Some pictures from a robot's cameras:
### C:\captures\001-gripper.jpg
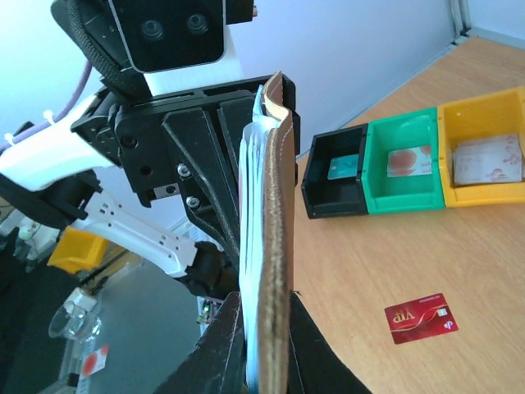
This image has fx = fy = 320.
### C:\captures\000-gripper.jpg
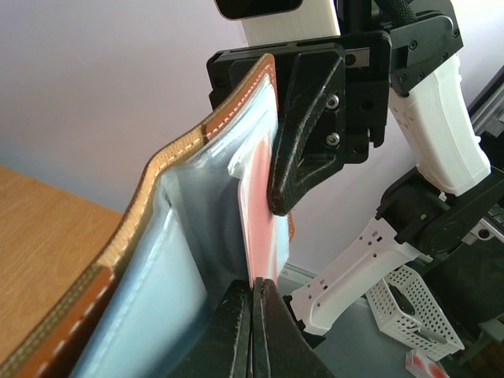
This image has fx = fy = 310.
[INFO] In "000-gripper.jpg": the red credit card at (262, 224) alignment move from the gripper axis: Right by 4 mm / up by 13 mm
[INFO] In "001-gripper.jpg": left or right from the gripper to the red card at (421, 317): Right
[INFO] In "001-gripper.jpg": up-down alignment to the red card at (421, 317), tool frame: Down by 282 mm
